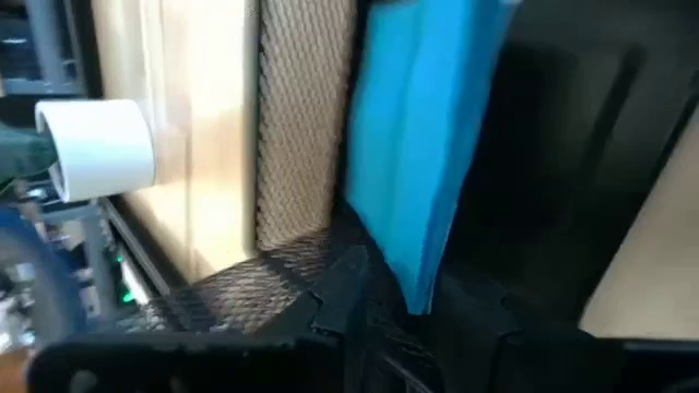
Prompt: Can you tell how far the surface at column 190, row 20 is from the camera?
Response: 9.6 inches.

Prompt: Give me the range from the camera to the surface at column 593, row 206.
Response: 4.0 inches.

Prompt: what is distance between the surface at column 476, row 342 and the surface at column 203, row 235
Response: 11.5 inches.

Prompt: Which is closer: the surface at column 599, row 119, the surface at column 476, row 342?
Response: The surface at column 476, row 342.

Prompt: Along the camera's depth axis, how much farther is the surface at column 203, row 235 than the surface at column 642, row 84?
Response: 8.8 inches.

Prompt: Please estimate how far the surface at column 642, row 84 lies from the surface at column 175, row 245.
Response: 15.4 inches.

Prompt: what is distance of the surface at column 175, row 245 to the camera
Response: 14.6 inches.

